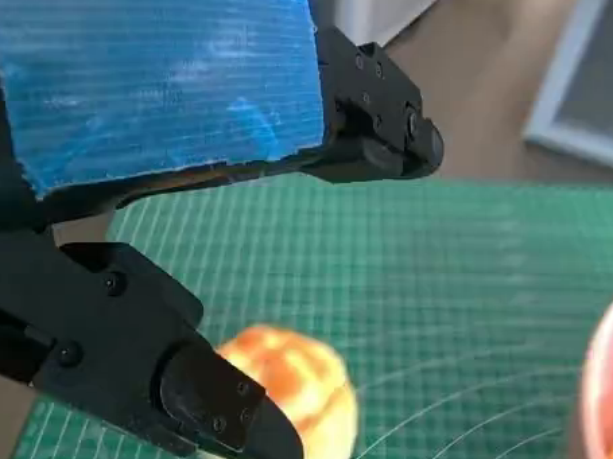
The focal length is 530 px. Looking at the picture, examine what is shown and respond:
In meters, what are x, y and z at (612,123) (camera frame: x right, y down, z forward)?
(0.789, -0.275, 1.334)

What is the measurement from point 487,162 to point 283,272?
1242 millimetres

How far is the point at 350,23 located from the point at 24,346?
1614 mm

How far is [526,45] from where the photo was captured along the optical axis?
6.009 feet

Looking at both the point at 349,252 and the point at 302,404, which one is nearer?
the point at 302,404

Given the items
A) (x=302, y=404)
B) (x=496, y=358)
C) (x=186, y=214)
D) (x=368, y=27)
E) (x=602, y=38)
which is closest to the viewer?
(x=302, y=404)

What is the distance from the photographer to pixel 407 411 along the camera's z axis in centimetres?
26.5

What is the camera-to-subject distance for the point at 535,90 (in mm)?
1646

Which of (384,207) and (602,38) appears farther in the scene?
(602,38)

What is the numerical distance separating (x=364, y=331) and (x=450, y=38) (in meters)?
1.788

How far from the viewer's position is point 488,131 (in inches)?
59.89

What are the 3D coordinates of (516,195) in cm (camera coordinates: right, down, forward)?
(14.8, -2.4, 36.7)

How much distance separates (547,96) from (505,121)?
0.187 m

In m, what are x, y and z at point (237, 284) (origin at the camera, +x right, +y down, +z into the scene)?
(-0.041, 0.033, 0.317)

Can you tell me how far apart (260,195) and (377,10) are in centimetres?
145.2

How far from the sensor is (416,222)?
13.76 inches

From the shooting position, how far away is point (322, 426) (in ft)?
0.723

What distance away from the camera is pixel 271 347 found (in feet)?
0.788

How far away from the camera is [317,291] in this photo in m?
0.313

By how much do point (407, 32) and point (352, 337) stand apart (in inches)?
70.43

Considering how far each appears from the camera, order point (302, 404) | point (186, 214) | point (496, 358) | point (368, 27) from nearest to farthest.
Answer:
point (302, 404) → point (496, 358) → point (186, 214) → point (368, 27)

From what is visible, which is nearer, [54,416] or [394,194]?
[54,416]

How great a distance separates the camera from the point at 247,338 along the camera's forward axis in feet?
0.809
